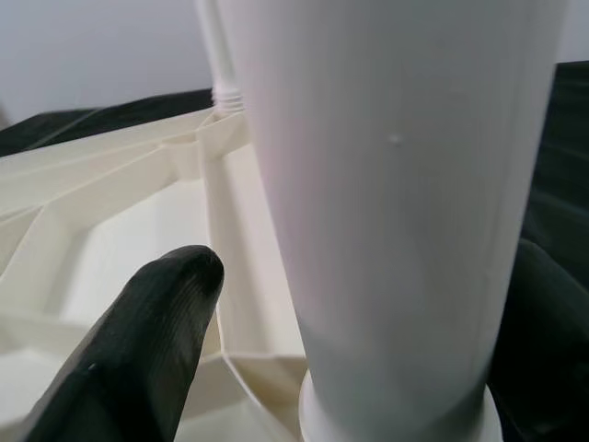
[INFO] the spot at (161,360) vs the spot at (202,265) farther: The spot at (202,265)
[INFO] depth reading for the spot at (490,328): 6.2 centimetres
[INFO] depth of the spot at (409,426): 6.6 centimetres
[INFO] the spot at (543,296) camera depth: 6.1 centimetres
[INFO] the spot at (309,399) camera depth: 7.8 centimetres
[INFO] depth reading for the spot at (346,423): 7.0 centimetres
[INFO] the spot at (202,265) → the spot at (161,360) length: 2.7 centimetres
